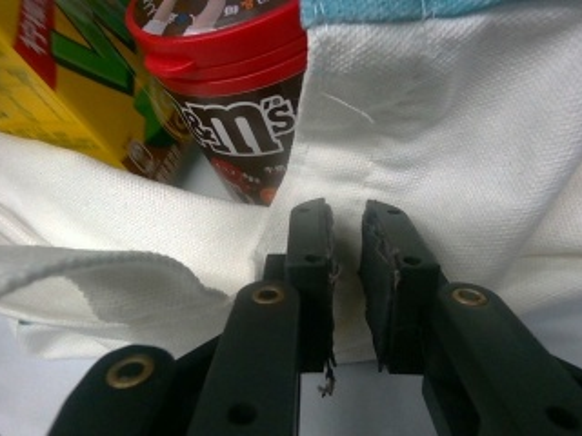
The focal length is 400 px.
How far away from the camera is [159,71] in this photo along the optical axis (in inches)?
3.77

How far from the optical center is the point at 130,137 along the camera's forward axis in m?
0.140

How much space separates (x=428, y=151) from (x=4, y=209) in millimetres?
138

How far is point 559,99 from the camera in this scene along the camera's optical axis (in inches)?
2.67

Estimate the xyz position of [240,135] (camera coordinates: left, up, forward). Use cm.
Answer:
(1.3, 2.2, 10.7)

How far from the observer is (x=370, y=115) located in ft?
0.253

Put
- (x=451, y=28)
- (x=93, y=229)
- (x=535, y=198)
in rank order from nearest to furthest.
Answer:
(x=451, y=28)
(x=535, y=198)
(x=93, y=229)

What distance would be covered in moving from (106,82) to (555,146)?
0.419 ft

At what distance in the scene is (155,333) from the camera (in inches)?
3.52

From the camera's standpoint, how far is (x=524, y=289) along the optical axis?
0.104 metres

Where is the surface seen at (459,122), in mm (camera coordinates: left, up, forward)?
(-34, 19, 78)

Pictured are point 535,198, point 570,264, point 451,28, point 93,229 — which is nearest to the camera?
point 451,28

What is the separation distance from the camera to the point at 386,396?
109mm

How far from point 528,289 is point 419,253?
54mm

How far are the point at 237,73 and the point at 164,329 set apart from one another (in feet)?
0.198

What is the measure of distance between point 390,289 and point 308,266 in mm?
16

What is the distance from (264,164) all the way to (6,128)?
0.089m

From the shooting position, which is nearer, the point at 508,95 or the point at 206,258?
the point at 508,95

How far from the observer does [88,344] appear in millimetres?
135

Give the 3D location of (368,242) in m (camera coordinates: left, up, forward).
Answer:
(-0.017, -0.005, 0.087)

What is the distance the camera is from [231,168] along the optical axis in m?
0.120

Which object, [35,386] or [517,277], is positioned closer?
[517,277]

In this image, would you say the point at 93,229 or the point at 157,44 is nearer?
the point at 157,44
